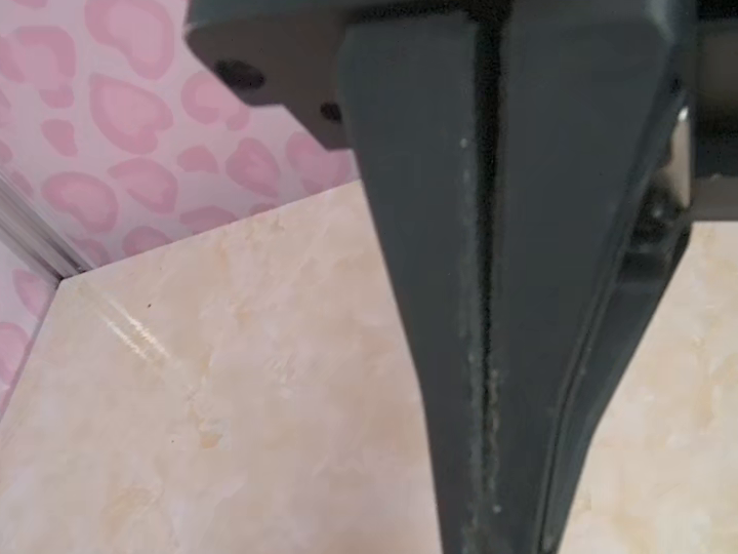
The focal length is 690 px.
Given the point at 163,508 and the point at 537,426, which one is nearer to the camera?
the point at 537,426

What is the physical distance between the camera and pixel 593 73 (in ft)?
0.275

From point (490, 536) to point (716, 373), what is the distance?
0.334m

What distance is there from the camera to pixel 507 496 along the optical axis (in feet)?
0.289

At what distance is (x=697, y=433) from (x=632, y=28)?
0.326 meters

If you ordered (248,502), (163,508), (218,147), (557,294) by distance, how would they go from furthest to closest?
(218,147), (163,508), (248,502), (557,294)

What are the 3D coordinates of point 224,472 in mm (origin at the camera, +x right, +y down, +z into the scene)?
(-100, 132, 494)

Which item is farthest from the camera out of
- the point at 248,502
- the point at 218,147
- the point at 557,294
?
the point at 218,147

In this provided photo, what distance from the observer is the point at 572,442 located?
0.101m

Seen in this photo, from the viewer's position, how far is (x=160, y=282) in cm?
69.6

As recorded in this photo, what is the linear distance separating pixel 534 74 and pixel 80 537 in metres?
0.530

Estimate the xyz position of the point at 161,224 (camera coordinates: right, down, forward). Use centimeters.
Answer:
(-21.5, -4.5, 79.7)

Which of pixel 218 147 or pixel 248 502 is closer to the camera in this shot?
pixel 248 502

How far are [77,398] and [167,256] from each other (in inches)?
6.10

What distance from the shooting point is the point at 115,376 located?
631 millimetres

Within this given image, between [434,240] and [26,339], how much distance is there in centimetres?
76.0

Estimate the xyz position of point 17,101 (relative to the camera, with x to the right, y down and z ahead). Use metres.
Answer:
(-0.309, -0.139, 0.713)

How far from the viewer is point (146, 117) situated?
0.716 metres

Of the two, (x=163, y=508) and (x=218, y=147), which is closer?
(x=163, y=508)

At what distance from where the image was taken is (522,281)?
0.087 meters

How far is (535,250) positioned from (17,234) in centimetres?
78.4

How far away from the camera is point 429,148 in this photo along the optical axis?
0.308 ft

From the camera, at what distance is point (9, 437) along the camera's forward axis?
64.2cm
